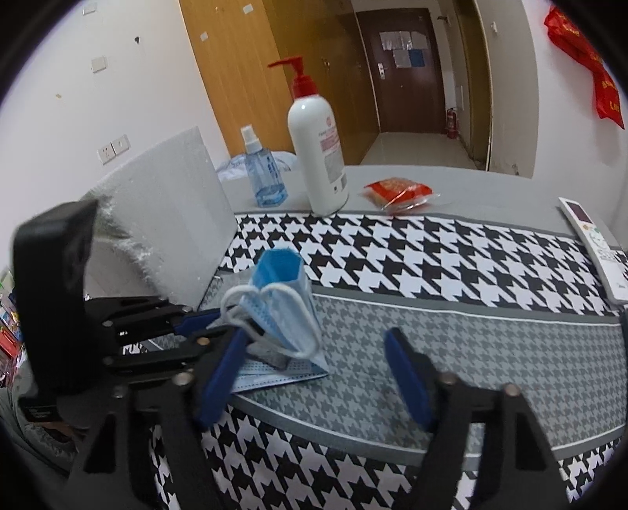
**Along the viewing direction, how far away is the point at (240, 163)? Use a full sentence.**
The point at (240, 163) lies at roughly 139.9 centimetres from the camera.

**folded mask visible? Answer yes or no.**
yes

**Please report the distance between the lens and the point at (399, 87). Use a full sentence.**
The point at (399, 87) appears at a camera distance of 255.7 centimetres.

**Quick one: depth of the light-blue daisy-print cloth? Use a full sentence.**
This photo doesn't show any light-blue daisy-print cloth.

